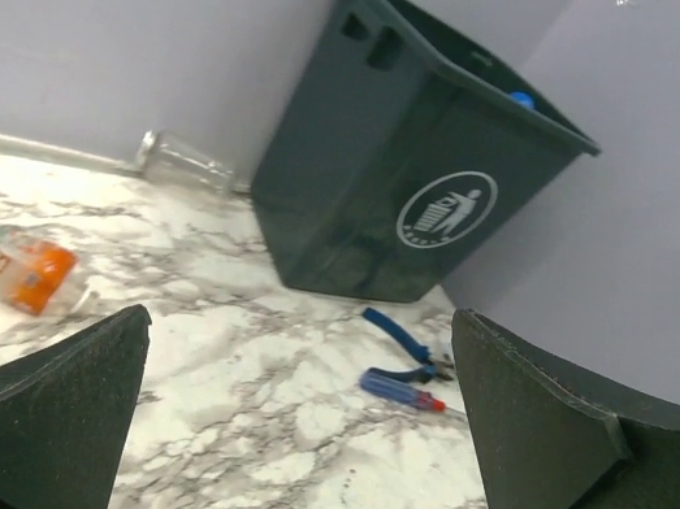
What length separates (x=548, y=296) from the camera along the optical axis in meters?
0.799

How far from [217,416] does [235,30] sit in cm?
45.2

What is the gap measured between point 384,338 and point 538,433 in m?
0.628

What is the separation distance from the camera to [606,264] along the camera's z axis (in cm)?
73.8

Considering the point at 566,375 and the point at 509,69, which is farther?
the point at 509,69

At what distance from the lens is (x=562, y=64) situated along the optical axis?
32.17 inches

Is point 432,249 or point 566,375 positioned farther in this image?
point 432,249

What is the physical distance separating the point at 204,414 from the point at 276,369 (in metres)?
0.109

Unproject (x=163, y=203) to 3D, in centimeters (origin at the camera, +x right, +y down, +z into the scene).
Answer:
(-23.2, -6.7, 65.8)

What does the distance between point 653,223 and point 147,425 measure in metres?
0.675

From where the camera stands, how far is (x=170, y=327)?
0.522 m

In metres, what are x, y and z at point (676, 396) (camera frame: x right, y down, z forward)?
(0.431, 0.182, 0.659)

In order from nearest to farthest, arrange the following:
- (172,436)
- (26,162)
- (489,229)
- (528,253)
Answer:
(172,436) → (26,162) → (489,229) → (528,253)

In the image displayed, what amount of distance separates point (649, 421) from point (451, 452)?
0.602m

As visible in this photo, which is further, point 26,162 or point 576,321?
point 576,321

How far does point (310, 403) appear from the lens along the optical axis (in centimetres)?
55.3

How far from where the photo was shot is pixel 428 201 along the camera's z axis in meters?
0.608

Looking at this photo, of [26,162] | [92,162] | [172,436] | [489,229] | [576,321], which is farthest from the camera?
[576,321]

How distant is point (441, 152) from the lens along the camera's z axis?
0.549m

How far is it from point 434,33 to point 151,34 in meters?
0.394

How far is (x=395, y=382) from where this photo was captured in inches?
24.86

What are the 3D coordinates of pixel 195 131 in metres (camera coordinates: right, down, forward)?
(-0.200, -0.170, 0.697)

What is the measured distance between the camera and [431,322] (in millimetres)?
810
